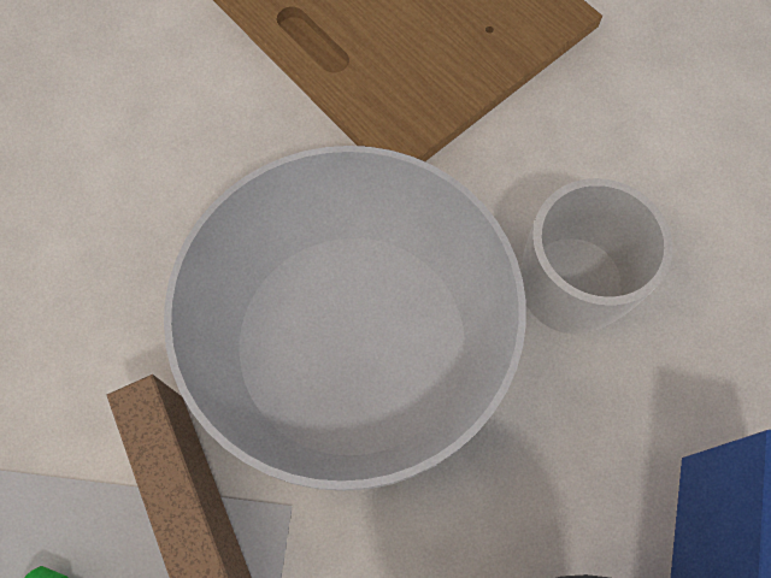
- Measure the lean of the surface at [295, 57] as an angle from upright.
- 90 degrees
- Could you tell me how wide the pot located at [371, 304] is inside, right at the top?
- 12 cm
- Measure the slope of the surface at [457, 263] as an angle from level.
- 64 degrees
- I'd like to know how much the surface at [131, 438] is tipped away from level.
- 0 degrees
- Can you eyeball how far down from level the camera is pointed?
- 70 degrees
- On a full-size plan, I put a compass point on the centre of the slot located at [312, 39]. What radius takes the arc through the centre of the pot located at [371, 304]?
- 15 cm
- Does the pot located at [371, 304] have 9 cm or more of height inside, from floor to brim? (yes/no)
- no
